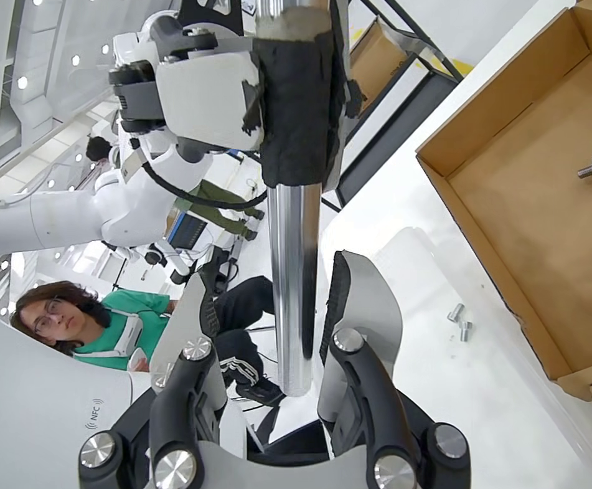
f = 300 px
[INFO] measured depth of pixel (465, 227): 30.5 centimeters
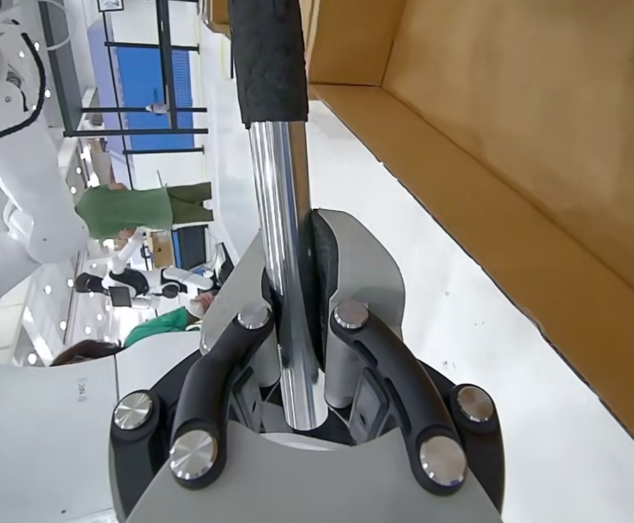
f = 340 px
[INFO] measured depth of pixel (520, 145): 16.1 centimeters
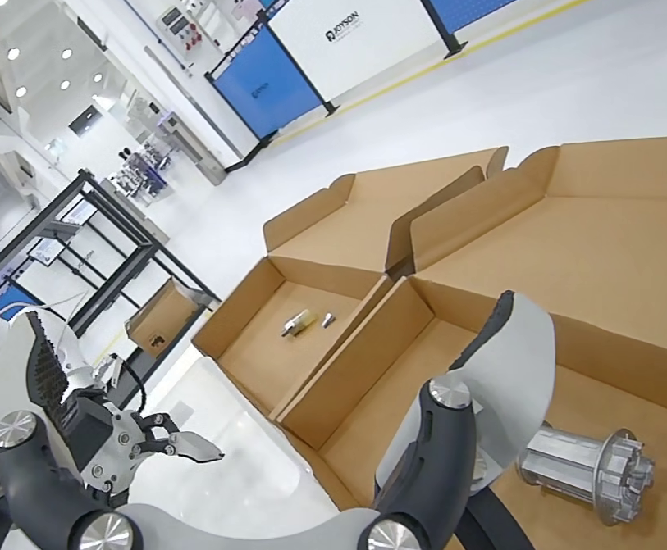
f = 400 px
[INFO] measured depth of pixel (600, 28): 191.1 centimeters
